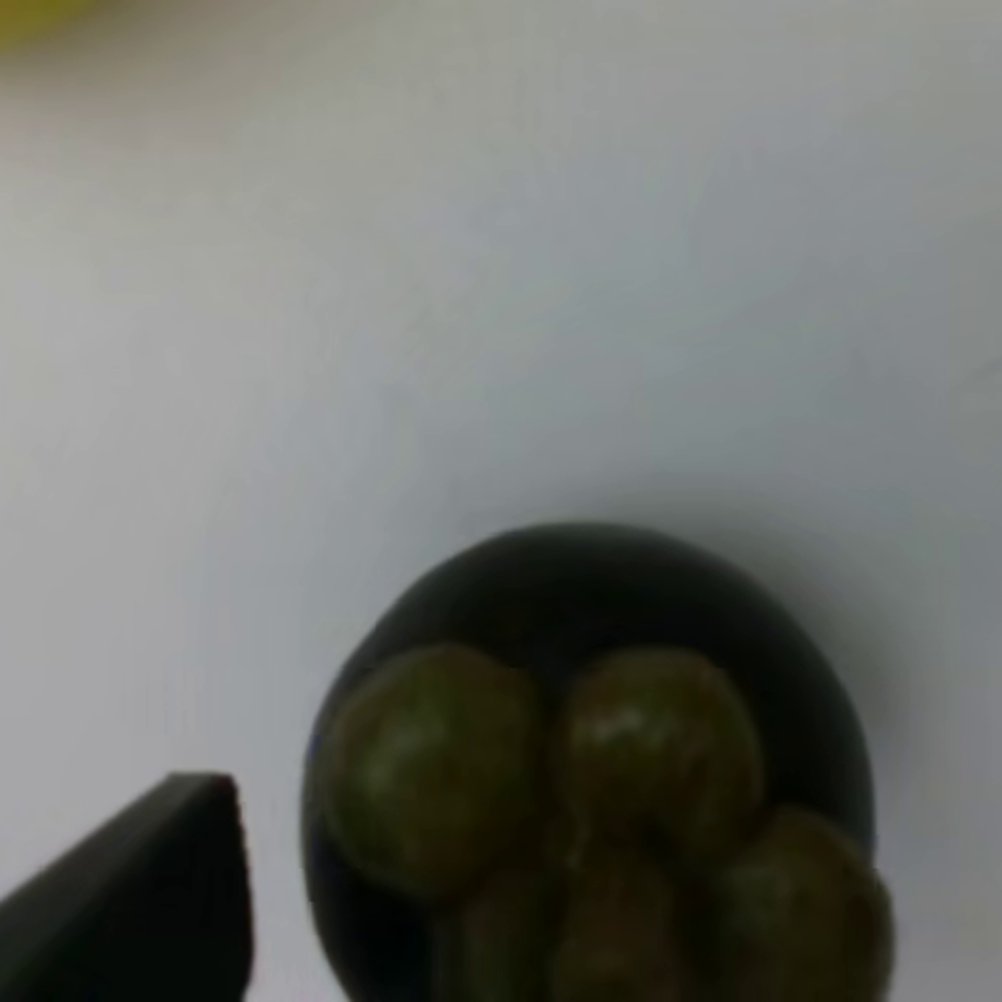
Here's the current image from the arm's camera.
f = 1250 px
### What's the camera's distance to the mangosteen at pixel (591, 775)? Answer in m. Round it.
Around 0.12 m.

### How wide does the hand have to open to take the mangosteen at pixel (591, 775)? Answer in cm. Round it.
Around 2 cm.

